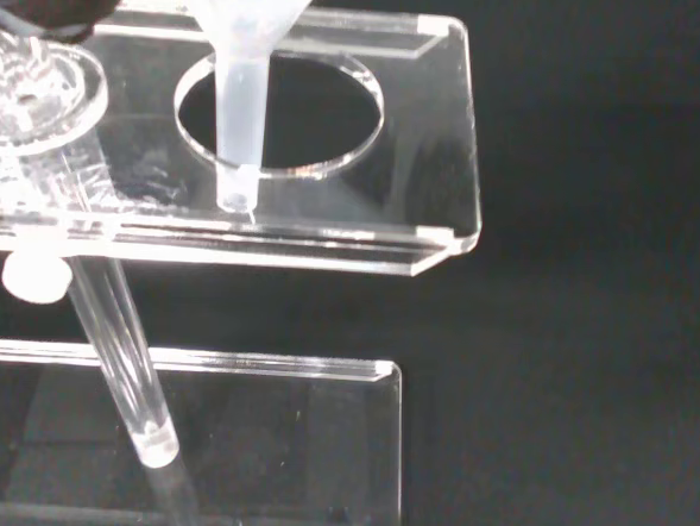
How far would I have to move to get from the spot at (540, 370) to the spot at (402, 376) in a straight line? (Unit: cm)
6.5 cm

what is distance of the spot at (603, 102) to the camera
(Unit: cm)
46.8 cm

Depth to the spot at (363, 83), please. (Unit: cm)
16.8 cm

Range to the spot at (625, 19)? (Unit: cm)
53.2 cm

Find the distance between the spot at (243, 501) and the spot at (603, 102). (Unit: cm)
33.5 cm

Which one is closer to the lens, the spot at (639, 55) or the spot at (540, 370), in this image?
the spot at (540, 370)

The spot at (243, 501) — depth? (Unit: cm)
29.3 cm

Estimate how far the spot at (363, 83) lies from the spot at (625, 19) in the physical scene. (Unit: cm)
43.6 cm

